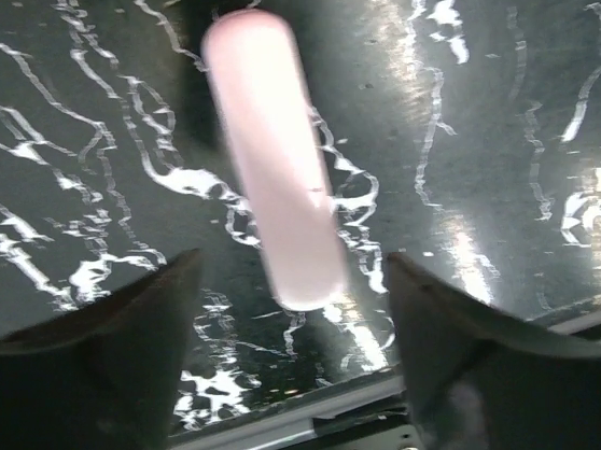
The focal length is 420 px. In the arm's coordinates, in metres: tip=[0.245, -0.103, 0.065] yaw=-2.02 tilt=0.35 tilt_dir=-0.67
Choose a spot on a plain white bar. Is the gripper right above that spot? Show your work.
Plain white bar: at (250, 55)
Spot straight below the gripper: (290, 255)
Offset right in the picture ~ -0.012 m
Offset up in the picture ~ 0.066 m
Picture right, in the arm's axes = (cos(yaw), sin(yaw)) = (cos(-2.02), sin(-2.02)) = (-0.434, -0.901)
Picture up, in the arm's axes = (-sin(yaw), cos(yaw)) = (0.901, -0.434)
Move = offset right * picture right + offset up * picture up = -0.012 * (-0.434, -0.901) + 0.066 * (0.901, -0.434) = (0.065, -0.018) m
New position = tip + move = (0.245, -0.103) + (0.065, -0.018) = (0.310, -0.121) m
Length of the move = sqrt(0.065**2 + (-0.018)**2) = 0.067 m
Lined up (within 0.02 m)? 0.067 >= 0.02, so no
